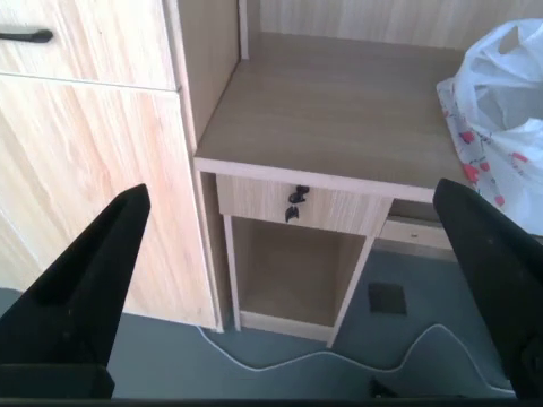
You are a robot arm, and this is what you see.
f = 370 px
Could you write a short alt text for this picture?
A robot gripper's black fingers reach toward a light wooden desk with a small keyed drawer and a white plastic bag on top.
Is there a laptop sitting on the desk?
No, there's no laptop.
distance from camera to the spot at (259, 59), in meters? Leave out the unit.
0.728
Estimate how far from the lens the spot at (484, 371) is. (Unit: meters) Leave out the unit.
0.963
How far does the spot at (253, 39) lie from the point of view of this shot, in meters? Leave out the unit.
0.745
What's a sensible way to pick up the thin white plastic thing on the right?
Gently, by its handles.
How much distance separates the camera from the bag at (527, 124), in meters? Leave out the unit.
0.442
